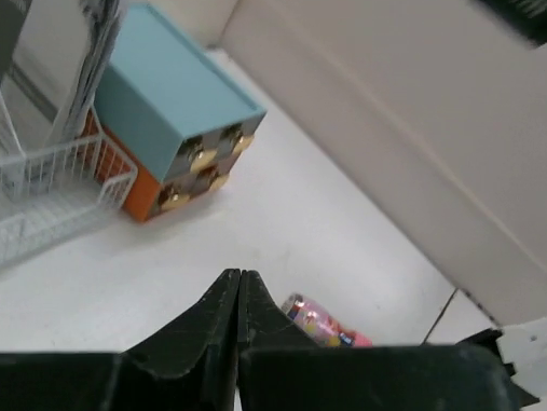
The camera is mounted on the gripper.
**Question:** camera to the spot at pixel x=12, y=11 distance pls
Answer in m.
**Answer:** The range from the camera to the spot at pixel x=12, y=11 is 0.425 metres.

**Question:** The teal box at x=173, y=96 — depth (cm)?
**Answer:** The distance from the camera to the teal box at x=173, y=96 is 46.3 centimetres.

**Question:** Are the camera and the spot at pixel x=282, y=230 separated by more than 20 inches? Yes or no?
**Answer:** Yes

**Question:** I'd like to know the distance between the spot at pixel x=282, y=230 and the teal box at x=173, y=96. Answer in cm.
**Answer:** As the crow flies, the spot at pixel x=282, y=230 to the teal box at x=173, y=96 is 27.1 centimetres.

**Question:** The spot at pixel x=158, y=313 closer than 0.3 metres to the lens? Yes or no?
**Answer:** No

